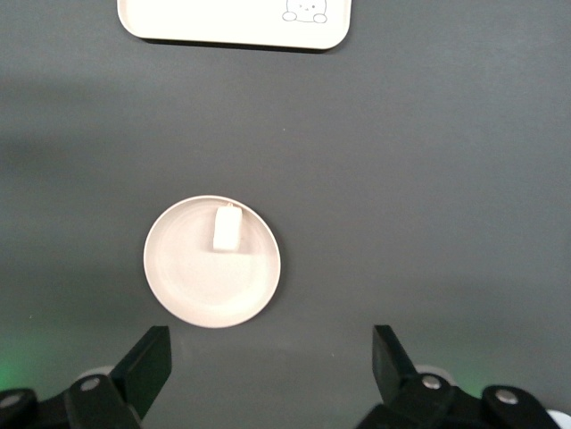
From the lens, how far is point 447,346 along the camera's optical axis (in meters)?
0.55

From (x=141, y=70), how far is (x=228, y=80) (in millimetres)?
121

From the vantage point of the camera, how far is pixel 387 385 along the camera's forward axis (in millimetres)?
125

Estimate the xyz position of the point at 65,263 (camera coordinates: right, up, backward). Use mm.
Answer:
(-340, -72, -523)

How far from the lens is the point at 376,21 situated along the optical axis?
18.17 inches

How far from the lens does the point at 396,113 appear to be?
48.3 cm

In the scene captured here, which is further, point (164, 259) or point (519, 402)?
point (164, 259)

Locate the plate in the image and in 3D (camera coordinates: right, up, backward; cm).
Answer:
(192, 278), at (-14.5, -9.5, -52.3)

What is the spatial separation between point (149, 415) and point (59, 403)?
56.3 cm

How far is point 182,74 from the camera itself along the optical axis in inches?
18.66

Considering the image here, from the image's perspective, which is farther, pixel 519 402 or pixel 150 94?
pixel 150 94

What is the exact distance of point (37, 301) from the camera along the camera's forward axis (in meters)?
0.53

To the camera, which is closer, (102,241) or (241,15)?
(241,15)

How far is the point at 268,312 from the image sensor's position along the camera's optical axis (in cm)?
53.7

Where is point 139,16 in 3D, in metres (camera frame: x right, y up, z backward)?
(-0.199, 0.268, -0.459)

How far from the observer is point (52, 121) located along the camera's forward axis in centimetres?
48.5

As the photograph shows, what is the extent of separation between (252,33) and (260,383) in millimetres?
528

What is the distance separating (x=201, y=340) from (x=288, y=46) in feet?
1.49
